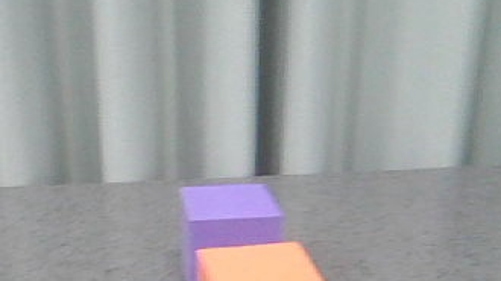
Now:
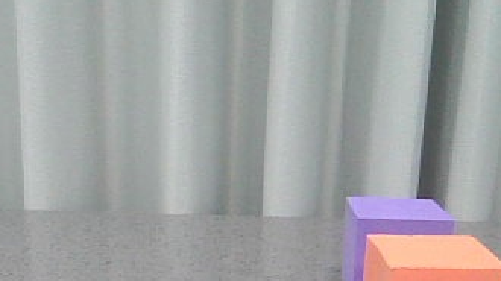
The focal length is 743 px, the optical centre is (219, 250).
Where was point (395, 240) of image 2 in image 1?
[224, 256]
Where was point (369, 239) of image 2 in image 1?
[200, 255]
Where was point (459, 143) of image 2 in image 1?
[292, 98]
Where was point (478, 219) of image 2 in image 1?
[314, 171]
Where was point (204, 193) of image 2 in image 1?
[39, 162]
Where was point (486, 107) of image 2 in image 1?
[315, 62]
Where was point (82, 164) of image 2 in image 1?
out of view
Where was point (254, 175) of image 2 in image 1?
[90, 139]
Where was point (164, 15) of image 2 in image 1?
out of view
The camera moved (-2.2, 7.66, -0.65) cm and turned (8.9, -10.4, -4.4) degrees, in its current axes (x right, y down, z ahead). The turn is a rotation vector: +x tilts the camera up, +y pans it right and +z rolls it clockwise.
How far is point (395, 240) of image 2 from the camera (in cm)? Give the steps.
Same point in image 1: (224, 256)
Lens distortion: small
With the camera's turn undone = (224, 256) rotated by (-8.9, 10.4, 4.4) degrees = (357, 380)
Disparity in y = 380 - 240 = 140 px
Pixels from centre = 380 - 250 = 130 px
Depth = (focal length · move down - pixels from centre · move ahead) / disparity = (743 · 7.66 - 130 · (-0.65)) / 140 = (5691.38 - (-84.5)) / 140 = 5775.88 / 140 = 41.3 cm
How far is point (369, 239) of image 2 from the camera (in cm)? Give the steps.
Same point in image 1: (200, 255)
Lens distortion: small
With the camera's turn undone = (200, 255) rotated by (-8.9, 10.4, 4.4) degrees = (332, 376)
Disparity in y = 376 - 239 = 137 px
Pixels from centre = 376 - 250 = 126 px
Depth = (focal length · move down - pixels from centre · move ahead) / disparity = (743 · 7.66 - 126 · (-0.65)) / 137 = (5691.38 - (-81.9)) / 137 = 5773.28 / 137 = 42.1 cm
